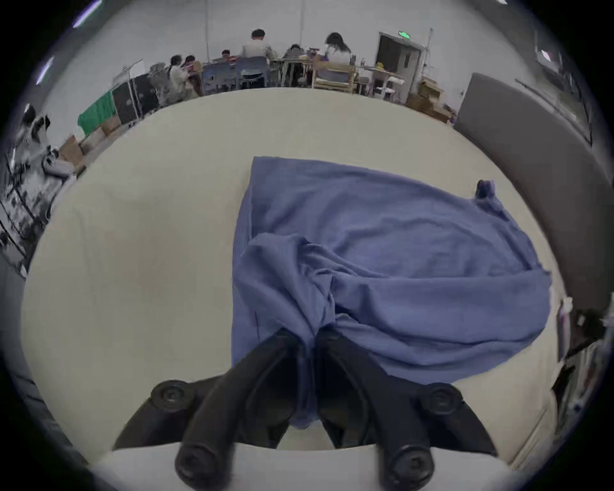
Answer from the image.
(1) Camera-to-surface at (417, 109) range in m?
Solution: ~3.62m.
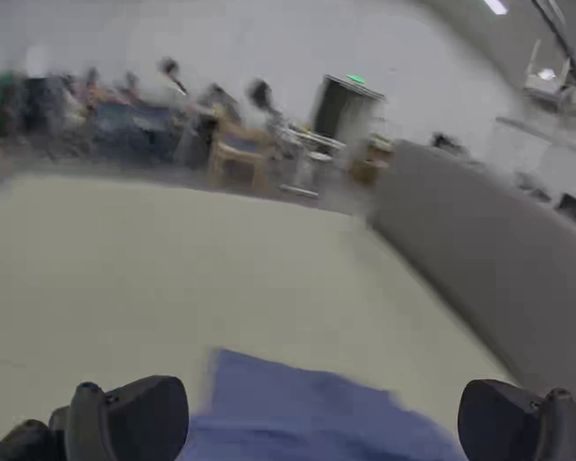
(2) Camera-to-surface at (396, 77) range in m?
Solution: ~5.32m.
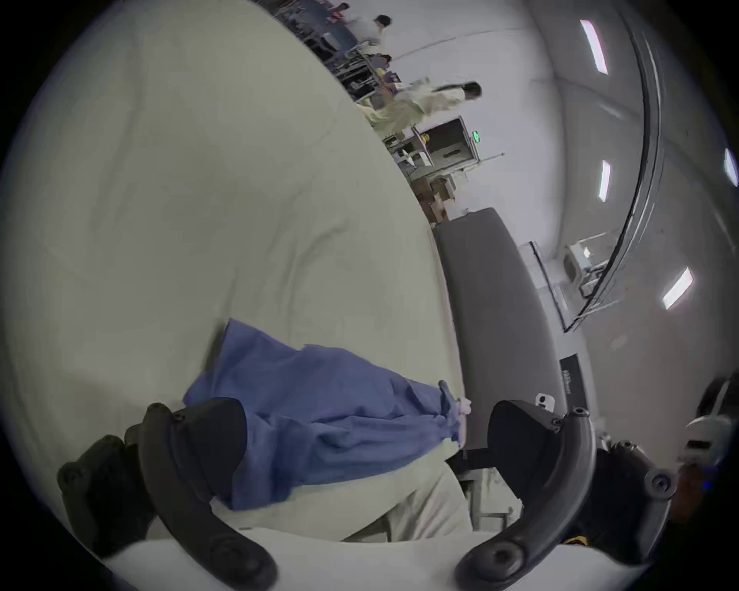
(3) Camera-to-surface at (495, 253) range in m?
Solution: ~1.18m.
